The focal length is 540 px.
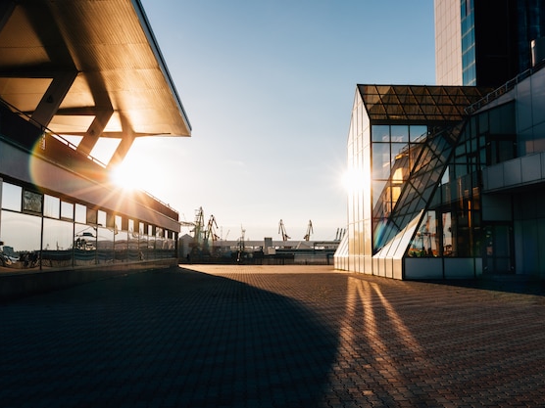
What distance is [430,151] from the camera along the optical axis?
2945 centimetres

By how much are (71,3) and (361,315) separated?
13133mm

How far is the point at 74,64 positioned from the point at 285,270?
21426mm

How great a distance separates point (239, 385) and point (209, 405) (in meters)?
0.87

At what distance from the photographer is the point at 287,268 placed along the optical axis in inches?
1692

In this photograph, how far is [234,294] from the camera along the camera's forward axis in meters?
18.0

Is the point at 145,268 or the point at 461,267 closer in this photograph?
the point at 461,267

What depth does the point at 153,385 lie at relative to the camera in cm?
623

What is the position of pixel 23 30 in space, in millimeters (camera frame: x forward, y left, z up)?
(19750, 9098, 6327)

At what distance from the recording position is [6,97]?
2812 centimetres

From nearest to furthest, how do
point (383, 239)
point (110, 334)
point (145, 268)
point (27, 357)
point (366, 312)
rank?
point (27, 357) → point (110, 334) → point (366, 312) → point (383, 239) → point (145, 268)

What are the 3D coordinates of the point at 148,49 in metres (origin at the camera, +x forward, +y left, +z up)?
(20.48, 4.69, 5.85)

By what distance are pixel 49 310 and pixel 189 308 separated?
3383 mm

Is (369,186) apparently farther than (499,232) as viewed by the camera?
Yes

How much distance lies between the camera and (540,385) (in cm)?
632

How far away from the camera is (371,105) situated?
3282cm

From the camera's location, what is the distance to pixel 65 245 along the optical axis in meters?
19.8

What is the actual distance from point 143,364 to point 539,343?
20.8 feet

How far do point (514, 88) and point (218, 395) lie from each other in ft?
83.9

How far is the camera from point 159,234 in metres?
43.0

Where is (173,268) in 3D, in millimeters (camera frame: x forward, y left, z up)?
(43517, 7911, -5199)

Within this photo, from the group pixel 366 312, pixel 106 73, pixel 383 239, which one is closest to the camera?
pixel 366 312
